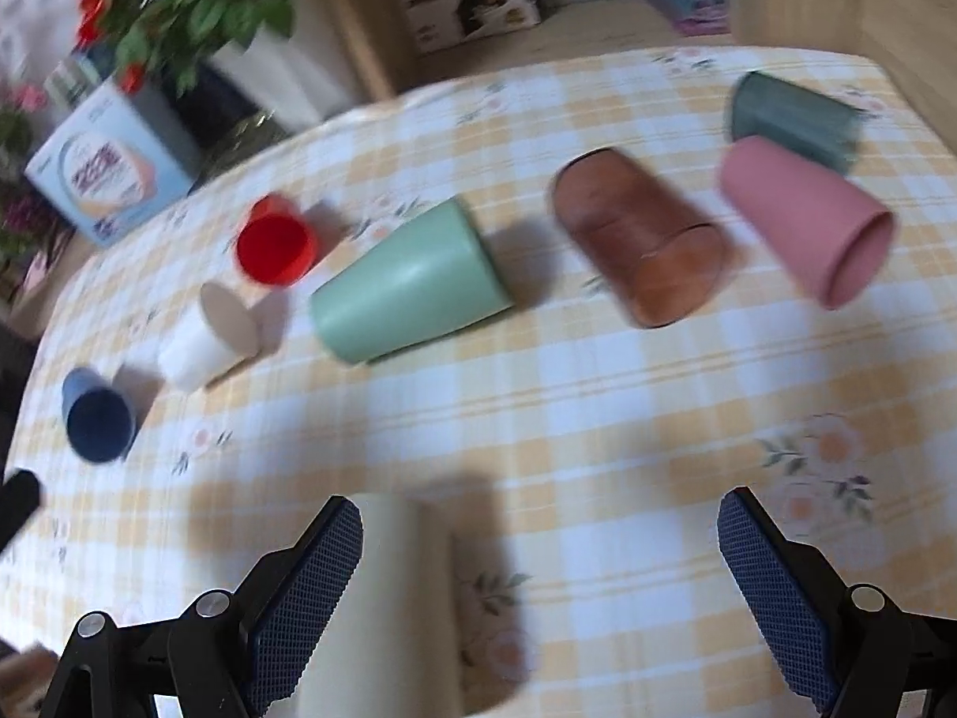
Scanning the image from left to right, is the green cup seen at (x=431, y=281) passed before the pink cup seen at (x=826, y=227)? yes
If the camera panned left, would the pink cup seen at (x=826, y=227)'s distance from the centre of the view grow? yes
Advising a photographer using on-camera flash on two matching objects: which risks being underexposed, the beige cup seen at (x=383, y=673) or the green cup seen at (x=431, y=281)? the green cup
Sweeping your gaze from the left side of the picture, which of the beige cup seen at (x=383, y=673) or the brown translucent cup seen at (x=659, y=253) would you notice later? the brown translucent cup
Moving the brown translucent cup seen at (x=659, y=253) the least distance sideways to touch a side border, which border, left or right, would it touch? right
